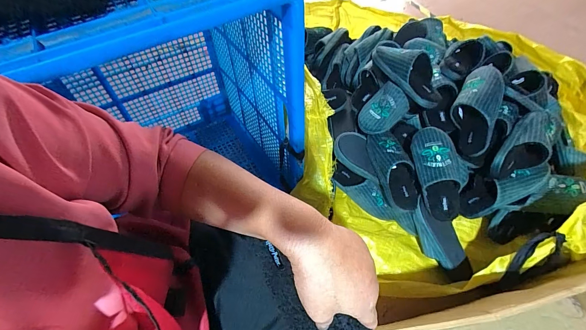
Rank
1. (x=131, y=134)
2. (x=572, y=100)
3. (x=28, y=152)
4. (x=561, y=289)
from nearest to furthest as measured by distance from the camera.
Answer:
(x=28, y=152)
(x=131, y=134)
(x=561, y=289)
(x=572, y=100)

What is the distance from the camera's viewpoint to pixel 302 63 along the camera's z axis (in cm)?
57.7

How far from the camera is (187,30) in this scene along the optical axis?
0.385 m

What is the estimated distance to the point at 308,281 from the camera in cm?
25.8

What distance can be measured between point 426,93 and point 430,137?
0.397ft

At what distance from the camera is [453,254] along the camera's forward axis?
30.63 inches

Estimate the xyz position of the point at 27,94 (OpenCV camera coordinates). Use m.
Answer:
(-0.208, -0.055, 0.224)

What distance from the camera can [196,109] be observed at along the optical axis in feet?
3.583

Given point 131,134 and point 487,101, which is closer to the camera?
point 131,134

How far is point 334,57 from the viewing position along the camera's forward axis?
1.093 metres

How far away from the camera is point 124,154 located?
0.280 metres

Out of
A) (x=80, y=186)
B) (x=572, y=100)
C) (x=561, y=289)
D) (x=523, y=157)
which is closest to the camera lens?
(x=80, y=186)

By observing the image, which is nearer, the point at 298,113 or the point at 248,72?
the point at 298,113

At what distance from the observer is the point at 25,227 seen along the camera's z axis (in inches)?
6.53

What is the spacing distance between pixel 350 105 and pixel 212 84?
511mm

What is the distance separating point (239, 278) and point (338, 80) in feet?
2.759

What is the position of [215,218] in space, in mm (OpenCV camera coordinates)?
(-84, 57, 307)

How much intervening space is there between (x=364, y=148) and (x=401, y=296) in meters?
0.410

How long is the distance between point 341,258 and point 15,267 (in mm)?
238

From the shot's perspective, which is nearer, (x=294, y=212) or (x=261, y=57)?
(x=294, y=212)

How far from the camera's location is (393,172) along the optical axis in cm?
81.5

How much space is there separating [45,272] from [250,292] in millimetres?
248

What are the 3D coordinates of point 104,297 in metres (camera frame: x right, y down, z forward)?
(-0.148, 0.103, 0.224)
